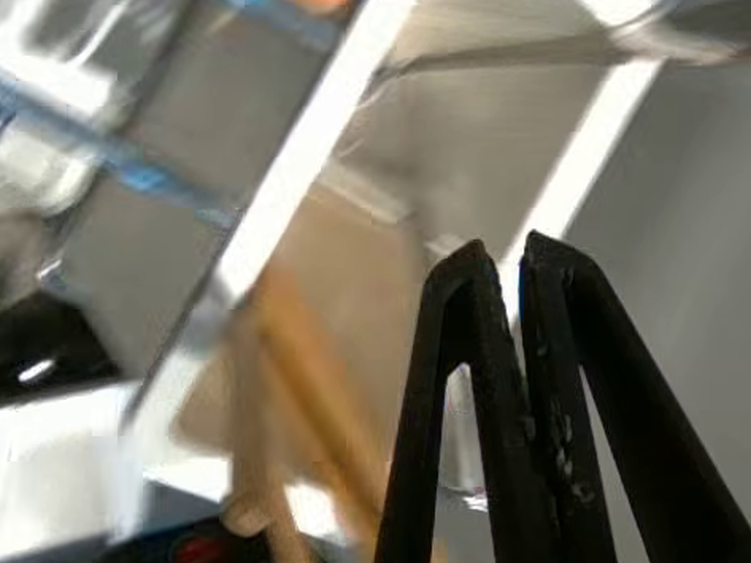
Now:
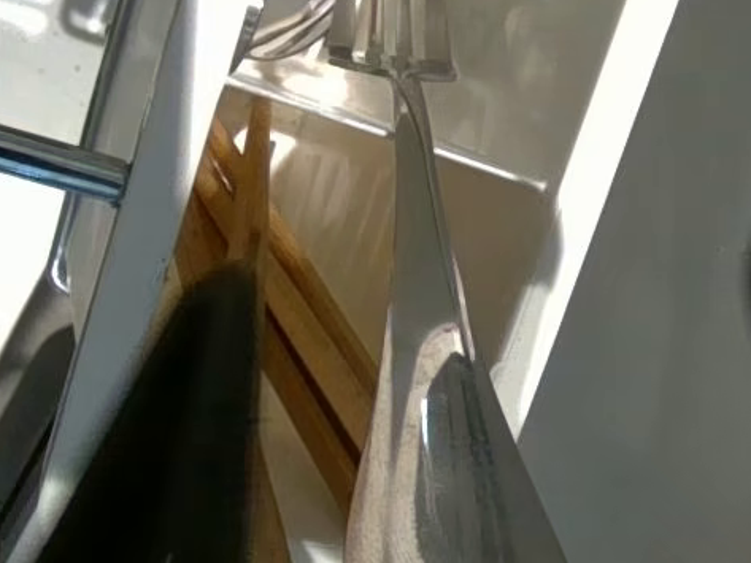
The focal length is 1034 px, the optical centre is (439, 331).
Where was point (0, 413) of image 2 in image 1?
out of view
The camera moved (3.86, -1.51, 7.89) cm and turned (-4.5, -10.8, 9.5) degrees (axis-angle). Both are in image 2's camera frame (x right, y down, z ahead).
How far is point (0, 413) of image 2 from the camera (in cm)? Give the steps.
Match in image 1: out of view, so can't triangulate
Depth ≈ 72.0 cm
